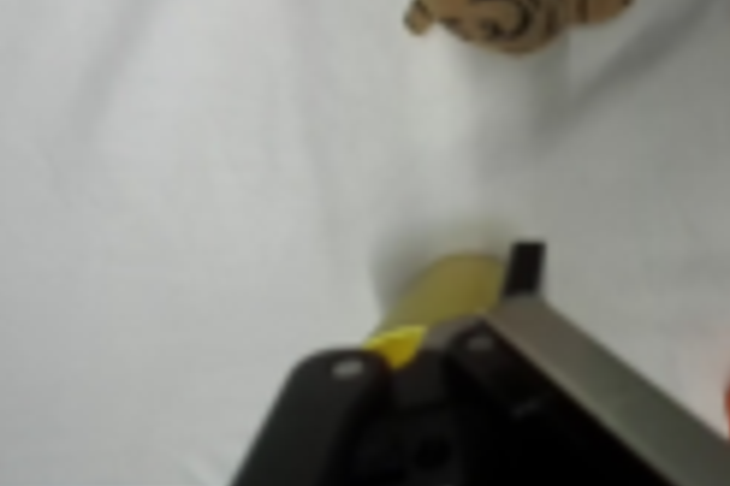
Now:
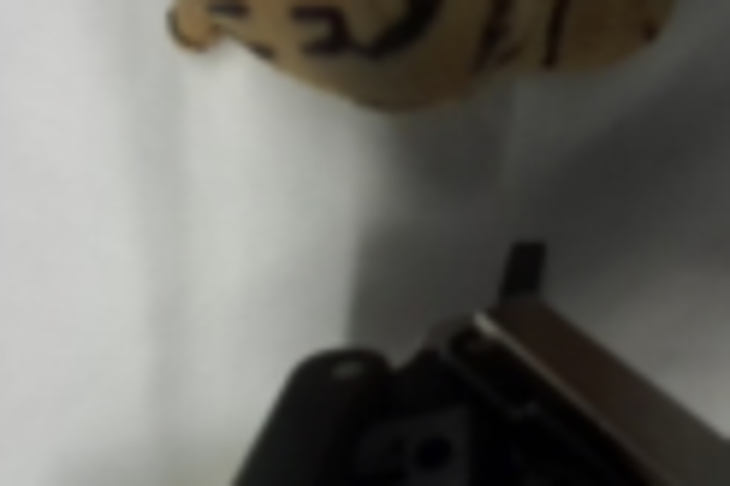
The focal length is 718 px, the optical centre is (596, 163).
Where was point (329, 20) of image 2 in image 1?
[492, 26]
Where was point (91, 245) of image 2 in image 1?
[378, 132]
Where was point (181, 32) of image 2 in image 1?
[411, 24]
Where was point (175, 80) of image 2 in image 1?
[408, 48]
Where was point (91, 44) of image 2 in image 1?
[370, 36]
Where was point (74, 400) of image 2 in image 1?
[377, 208]
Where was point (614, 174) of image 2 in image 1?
[623, 72]
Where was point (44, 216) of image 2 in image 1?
[356, 120]
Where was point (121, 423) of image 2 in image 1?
[399, 218]
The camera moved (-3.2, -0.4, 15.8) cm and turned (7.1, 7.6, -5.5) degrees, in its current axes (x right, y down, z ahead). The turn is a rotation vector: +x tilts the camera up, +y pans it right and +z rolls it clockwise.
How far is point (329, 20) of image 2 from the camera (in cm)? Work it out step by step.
Same point in image 1: (492, 26)
Lens distortion: small
With the camera's turn undone = (492, 26) rotated by (-7.1, -7.6, 5.5) degrees = (405, 100)
Disparity in y = 100 − 20 = 80 px
Pixels from centre = 100 − 163 = -63 px
Depth = (focal length × move down − pixels from centre × move ahead) ÷ disparity = (718 × (-0.4) − (-63) × 15.8) ÷ 80 = (-287.2 − (-995.4)) ÷ 80 = 708.2 ÷ 80 = 8.9 cm
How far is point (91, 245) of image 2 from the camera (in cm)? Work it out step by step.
Same point in image 1: (378, 132)
Lens distortion: small
With the camera's turn undone = (378, 132) rotated by (-7.1, -7.6, 5.5) degrees = (269, 195)
Disparity in x = 269 − 91 = 178 px
Pixels from centre = 269 − 596 = -327 px
Depth = (focal length × move right − pixels from centre × move ahead) ÷ disparity = (718 × (-3.2) − (-327) × 15.8) ÷ 178 = (-2297.6 − (-5166.6)) ÷ 178 = 2869 ÷ 178 = 16.1 cm
